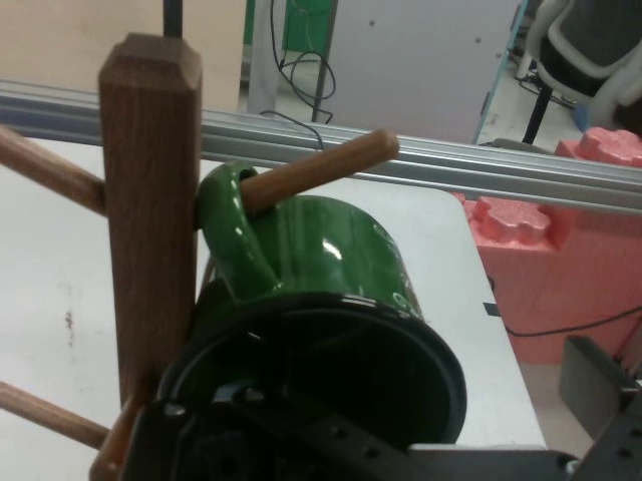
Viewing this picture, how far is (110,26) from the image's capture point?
2.999 ft

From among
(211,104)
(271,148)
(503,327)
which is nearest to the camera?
(503,327)

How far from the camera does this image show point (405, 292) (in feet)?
0.628

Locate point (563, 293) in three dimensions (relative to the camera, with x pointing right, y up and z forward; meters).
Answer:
(0.467, -0.102, 1.179)

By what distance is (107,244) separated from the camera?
0.575m

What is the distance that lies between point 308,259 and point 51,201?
50.9cm

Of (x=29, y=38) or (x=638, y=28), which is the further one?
(x=638, y=28)

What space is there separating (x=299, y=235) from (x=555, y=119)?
2455 millimetres

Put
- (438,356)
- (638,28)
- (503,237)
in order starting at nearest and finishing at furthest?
1. (438,356)
2. (503,237)
3. (638,28)

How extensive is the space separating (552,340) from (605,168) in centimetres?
47.7

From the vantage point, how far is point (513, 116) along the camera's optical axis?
7.940ft

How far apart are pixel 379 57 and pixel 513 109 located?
5.210 ft

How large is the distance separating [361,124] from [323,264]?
974 mm

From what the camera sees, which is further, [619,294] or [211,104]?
[619,294]

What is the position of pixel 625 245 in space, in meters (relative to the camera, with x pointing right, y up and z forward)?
(0.551, -0.009, 1.110)

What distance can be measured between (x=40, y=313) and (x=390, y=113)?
77.5 centimetres

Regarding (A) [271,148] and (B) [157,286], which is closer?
(B) [157,286]

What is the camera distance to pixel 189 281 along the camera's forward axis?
186mm

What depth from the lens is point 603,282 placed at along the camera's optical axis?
116.5 centimetres

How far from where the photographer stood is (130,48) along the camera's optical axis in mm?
149

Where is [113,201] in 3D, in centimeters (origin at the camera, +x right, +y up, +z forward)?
(-5.6, 1.0, 16.4)

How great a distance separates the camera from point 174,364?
0.553 feet

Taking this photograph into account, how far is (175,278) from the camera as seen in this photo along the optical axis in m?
0.181
